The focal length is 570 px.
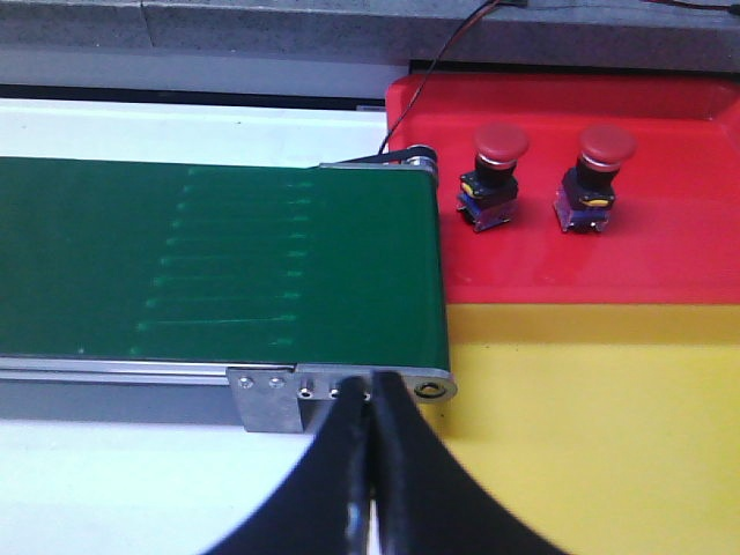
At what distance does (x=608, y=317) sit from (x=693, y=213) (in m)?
0.158

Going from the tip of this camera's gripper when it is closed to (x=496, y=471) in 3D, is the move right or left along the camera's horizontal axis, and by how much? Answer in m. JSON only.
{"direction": "right", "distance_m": 0.069}

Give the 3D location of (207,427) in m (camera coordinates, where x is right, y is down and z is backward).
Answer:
(-0.092, 0.095, -0.332)

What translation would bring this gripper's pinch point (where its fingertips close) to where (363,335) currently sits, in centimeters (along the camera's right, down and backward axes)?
(-0.4, 0.5, -17.5)

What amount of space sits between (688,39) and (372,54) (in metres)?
0.256

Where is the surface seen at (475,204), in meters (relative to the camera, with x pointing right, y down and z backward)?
(0.079, -0.043, -0.412)

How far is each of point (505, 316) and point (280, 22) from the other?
0.298 metres

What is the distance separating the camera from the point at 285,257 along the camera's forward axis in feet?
1.066

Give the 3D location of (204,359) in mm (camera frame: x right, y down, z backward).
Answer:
(-80, 47, -282)

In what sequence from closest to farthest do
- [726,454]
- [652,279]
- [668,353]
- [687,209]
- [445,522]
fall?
[445,522] < [726,454] < [668,353] < [652,279] < [687,209]

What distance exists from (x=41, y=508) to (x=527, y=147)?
14.00 inches

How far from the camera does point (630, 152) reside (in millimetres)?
376

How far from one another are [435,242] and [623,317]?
0.129 meters

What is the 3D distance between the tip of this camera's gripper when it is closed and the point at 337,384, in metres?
0.169

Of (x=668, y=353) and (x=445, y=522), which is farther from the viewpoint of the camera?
(x=668, y=353)

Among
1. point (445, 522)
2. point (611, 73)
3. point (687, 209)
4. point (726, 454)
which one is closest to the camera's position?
point (445, 522)

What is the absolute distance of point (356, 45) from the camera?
1.573 ft

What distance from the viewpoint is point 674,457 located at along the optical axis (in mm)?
322

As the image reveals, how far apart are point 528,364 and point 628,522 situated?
0.099 m

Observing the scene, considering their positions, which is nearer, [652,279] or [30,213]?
[30,213]

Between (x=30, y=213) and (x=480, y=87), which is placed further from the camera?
(x=480, y=87)

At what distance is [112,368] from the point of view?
28.2 cm

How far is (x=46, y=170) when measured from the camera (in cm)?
36.5

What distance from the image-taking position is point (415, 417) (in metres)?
0.093

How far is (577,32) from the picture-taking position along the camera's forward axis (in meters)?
0.463

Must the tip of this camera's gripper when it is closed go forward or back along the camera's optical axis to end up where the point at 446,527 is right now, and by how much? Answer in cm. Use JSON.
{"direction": "back", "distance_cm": 5.2}

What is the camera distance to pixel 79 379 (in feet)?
0.942
